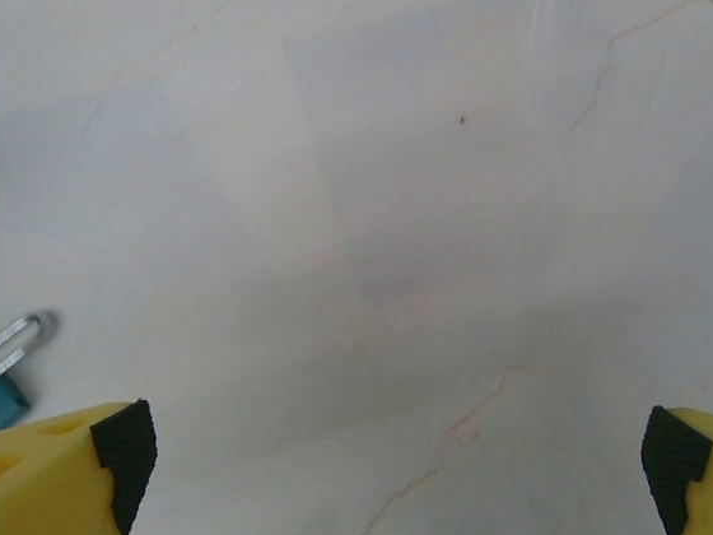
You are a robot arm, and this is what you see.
### how far do the fingers have to go forward to get to the padlock at (8, 361)
(in inches)
Approximately 3.3 in.

### Find the left/right offset of the padlock at (8, 361) relative to the tips of the gripper. (in inches)
6.0 in to the left, more or less.

